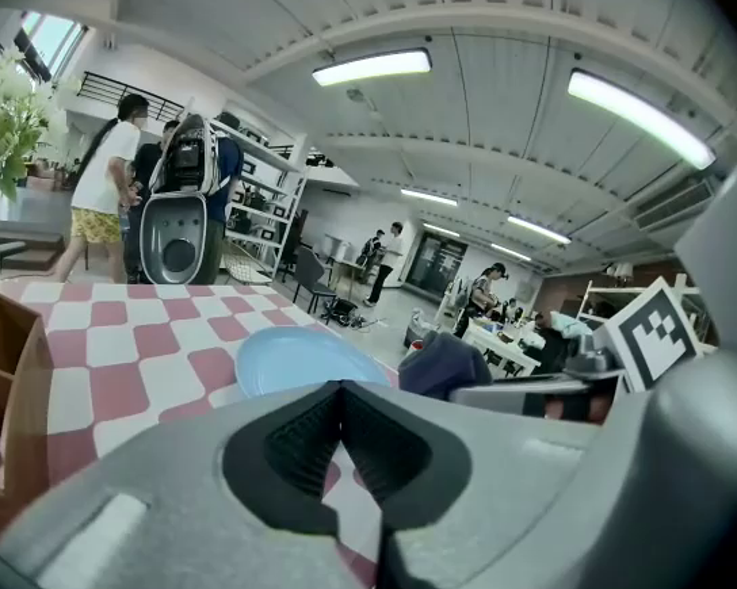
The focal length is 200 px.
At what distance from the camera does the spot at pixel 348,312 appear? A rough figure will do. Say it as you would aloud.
Two hundred eighty-four centimetres.
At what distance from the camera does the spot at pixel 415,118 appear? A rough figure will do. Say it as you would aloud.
Two hundred fourteen centimetres.
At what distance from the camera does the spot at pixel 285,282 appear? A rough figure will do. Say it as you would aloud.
Three hundred twenty-one centimetres.
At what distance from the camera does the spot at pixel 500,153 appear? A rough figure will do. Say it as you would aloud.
Two hundred nineteen centimetres.
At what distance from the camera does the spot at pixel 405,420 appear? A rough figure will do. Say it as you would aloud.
Seven centimetres.
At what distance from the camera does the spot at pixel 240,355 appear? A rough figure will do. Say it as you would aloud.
Twenty-six centimetres.
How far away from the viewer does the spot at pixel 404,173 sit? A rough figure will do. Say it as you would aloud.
Three hundred ninety-two centimetres.
